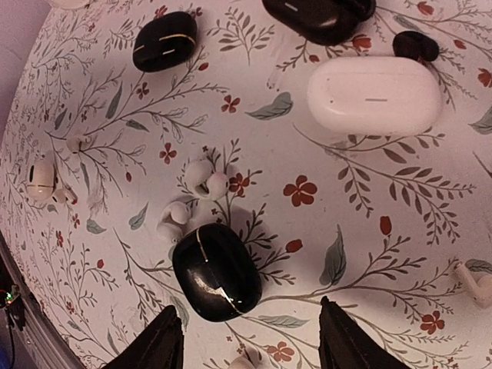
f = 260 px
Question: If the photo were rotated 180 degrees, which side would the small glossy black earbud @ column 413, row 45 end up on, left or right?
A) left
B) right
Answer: A) left

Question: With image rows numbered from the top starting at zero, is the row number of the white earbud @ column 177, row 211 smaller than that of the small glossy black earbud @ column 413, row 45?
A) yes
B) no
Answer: B) no

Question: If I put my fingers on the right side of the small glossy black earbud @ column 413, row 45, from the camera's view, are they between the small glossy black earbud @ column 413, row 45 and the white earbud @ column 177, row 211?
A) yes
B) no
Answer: B) no

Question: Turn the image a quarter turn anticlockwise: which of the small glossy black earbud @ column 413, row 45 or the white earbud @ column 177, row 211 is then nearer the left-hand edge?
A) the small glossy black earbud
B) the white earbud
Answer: A) the small glossy black earbud

